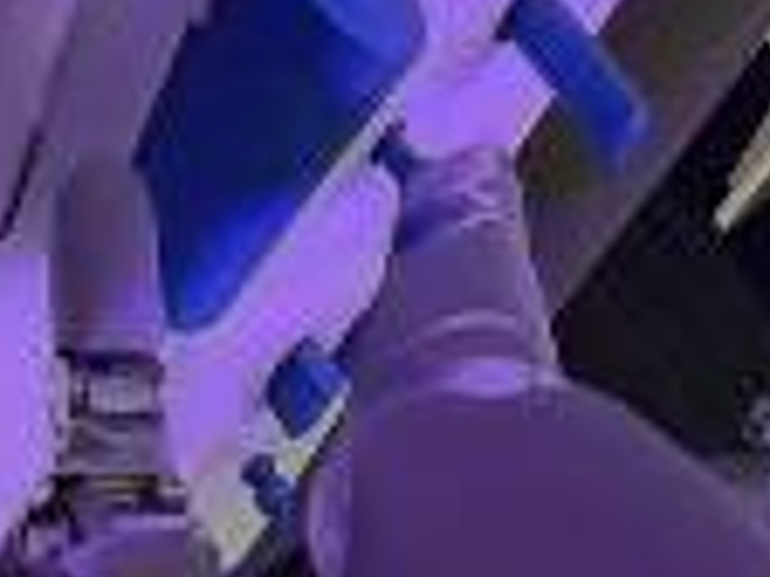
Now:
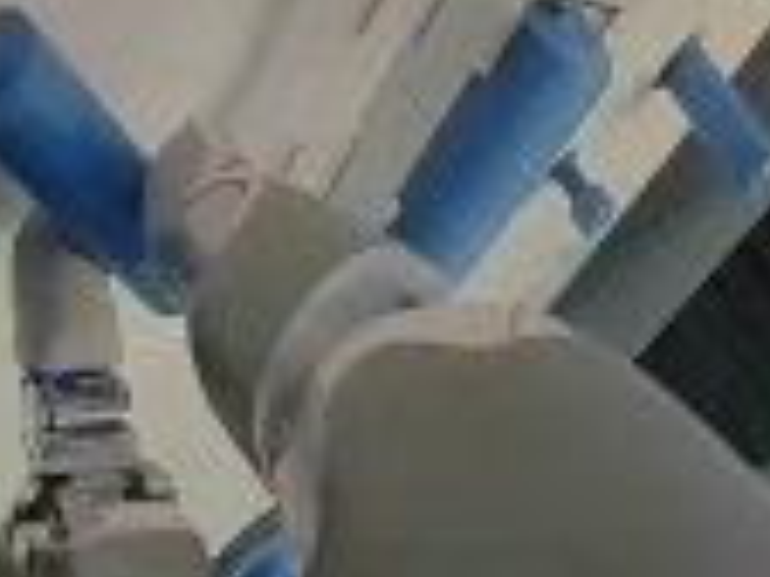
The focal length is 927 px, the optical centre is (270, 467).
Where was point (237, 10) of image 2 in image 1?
out of view
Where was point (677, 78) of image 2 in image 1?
[525, 31]
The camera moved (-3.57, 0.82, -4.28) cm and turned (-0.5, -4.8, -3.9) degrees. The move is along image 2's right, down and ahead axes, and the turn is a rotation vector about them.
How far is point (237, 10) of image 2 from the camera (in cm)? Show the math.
Same point in image 1: out of view, so can't triangulate
Depth ≈ 14.3 cm
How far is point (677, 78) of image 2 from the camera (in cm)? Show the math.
Same point in image 1: (525, 31)
Lens distortion: too large to triangulate
Depth ≈ 25.9 cm
